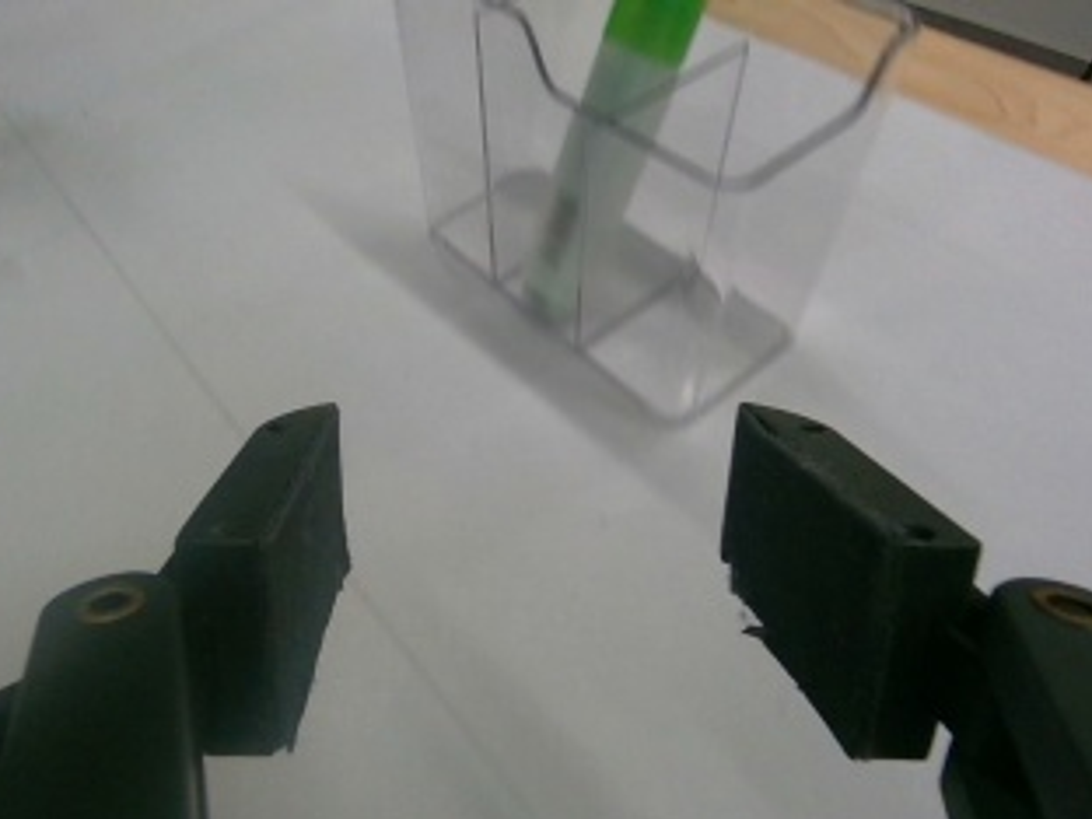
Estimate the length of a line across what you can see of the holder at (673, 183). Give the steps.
True size: about 13.7 cm
Edge pixels: (430, 208), (843, 212)
Apparent size = sqrt((843 - 430)^2 + (212 - 208)^2) = 413 px
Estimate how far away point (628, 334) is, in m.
0.221
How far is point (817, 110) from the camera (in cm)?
21.4
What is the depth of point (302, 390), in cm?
24.7
